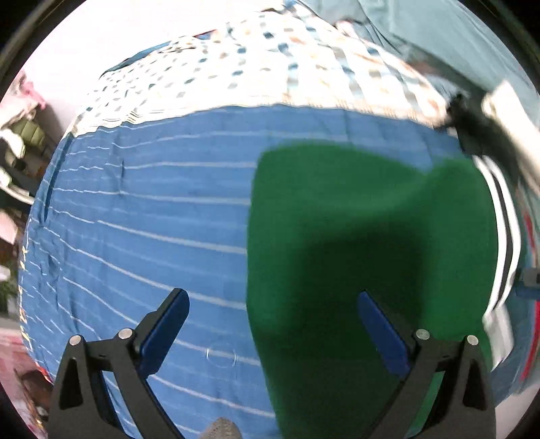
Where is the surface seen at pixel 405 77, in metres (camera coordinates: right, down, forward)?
(0.322, -0.364, 0.314)

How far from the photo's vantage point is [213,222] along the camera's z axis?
0.886 ft

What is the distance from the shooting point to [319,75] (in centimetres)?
36.1

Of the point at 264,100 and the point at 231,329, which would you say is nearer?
the point at 231,329

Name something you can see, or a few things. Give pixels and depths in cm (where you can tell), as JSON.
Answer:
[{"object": "checked quilt", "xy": [270, 68], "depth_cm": 39.2}, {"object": "dark green garment", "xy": [371, 220]}, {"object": "blue striped bedsheet", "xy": [142, 216], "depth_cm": 28.8}]

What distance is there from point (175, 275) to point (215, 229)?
0.083 m

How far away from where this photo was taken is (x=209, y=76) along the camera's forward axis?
1.355 ft

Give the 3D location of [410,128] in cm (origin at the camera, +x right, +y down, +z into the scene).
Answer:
(25.9, -18.9, 28.9)

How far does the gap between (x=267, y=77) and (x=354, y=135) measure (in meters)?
0.254

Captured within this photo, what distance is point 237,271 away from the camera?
24.5 centimetres

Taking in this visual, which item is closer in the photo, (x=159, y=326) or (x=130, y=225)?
(x=159, y=326)

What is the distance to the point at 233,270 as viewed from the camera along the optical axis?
0.806 ft

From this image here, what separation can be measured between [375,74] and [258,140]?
1.091 feet

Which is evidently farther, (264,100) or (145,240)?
(264,100)

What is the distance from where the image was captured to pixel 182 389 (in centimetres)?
19.2

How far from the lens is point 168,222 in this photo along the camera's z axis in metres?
0.278

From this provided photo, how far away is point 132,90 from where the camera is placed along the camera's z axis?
18.04 inches

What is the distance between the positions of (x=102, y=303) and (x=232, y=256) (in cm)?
25.0
